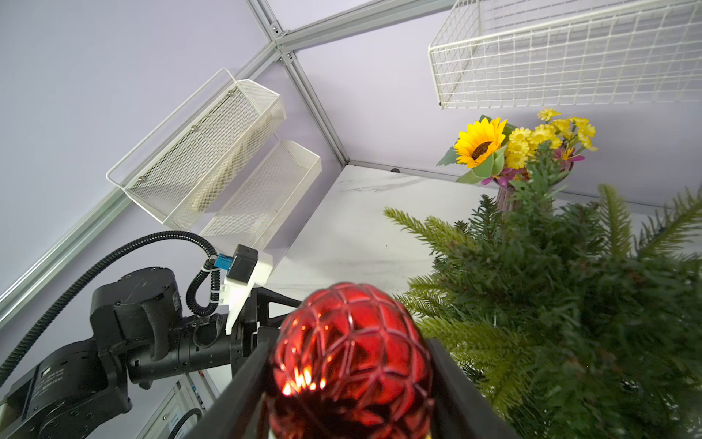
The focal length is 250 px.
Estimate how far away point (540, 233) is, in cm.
15.1
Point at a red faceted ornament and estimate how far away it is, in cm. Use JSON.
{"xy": [349, 355], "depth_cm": 6.9}
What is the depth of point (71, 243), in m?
0.427
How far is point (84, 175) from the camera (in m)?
0.430
